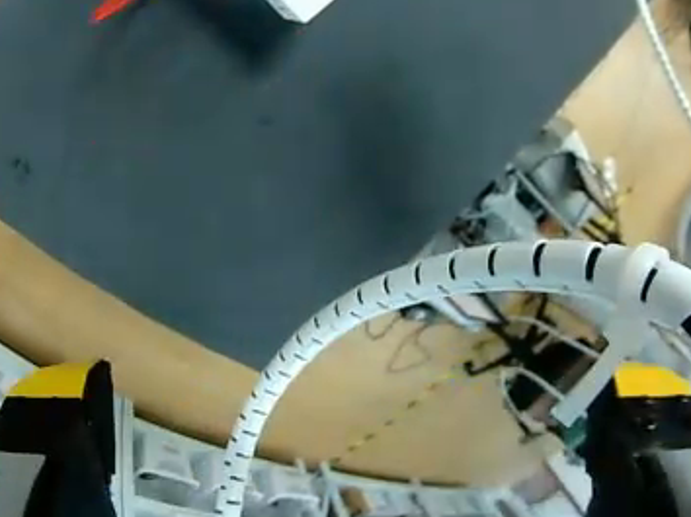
distance camera to pixel x=88, y=326: 58.1 inches
depth reading for pixel x=186, y=67: 15.6 inches
pixel x=77, y=53 depth value: 13.5 inches
depth to pixel x=451, y=24: 18.1 inches
depth of pixel x=350, y=439: 96.3 inches
estimated depth of pixel x=235, y=346: 25.3 inches
depth at pixel x=233, y=80: 16.7 inches
